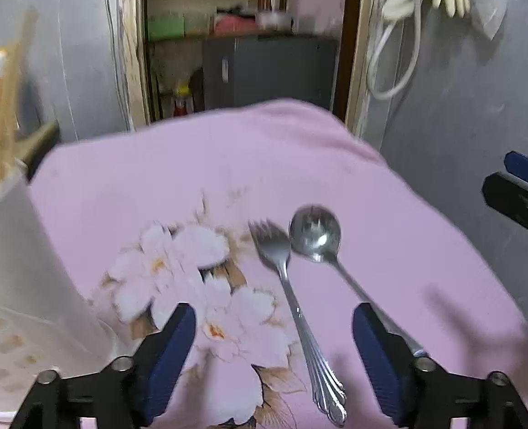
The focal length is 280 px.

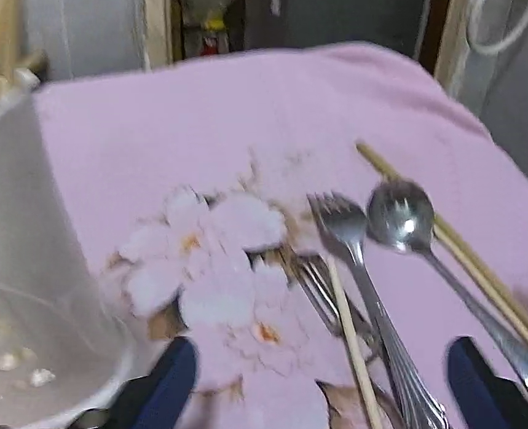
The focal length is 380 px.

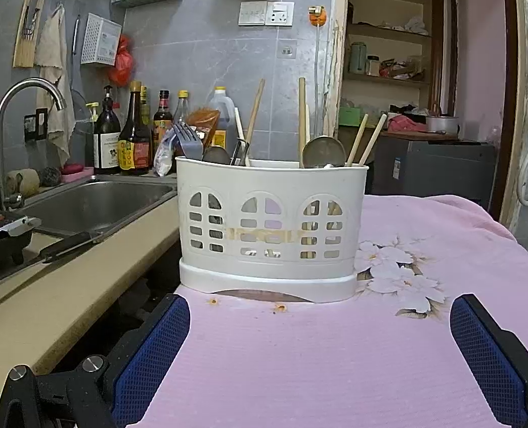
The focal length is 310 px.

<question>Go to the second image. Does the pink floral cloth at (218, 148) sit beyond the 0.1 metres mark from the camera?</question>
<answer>yes</answer>
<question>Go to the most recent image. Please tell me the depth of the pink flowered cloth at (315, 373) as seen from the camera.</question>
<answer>about 0.196 metres</answer>
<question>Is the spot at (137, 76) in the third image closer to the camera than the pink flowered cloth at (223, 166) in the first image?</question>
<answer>no</answer>
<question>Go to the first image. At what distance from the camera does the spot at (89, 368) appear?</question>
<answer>about 0.106 metres</answer>
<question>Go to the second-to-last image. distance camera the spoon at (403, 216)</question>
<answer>about 0.210 metres</answer>
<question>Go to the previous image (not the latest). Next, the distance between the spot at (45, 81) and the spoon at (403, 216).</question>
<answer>about 0.743 metres</answer>
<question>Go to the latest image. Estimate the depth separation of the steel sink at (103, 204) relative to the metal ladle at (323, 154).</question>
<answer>about 0.482 metres</answer>
